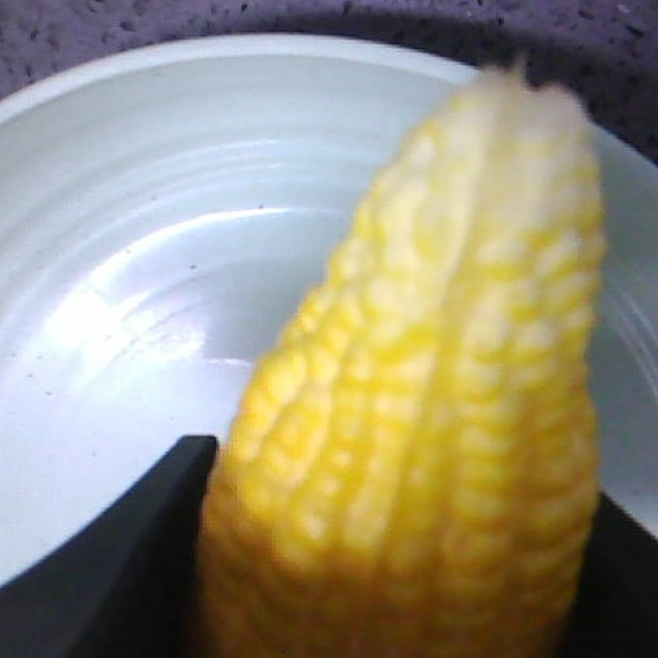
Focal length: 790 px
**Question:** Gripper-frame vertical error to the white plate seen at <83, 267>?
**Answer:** 2.2 cm up

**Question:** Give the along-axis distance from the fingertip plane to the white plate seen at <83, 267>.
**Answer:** about 4.3 cm

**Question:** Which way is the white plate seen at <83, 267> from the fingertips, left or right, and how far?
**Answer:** 5.4 cm left

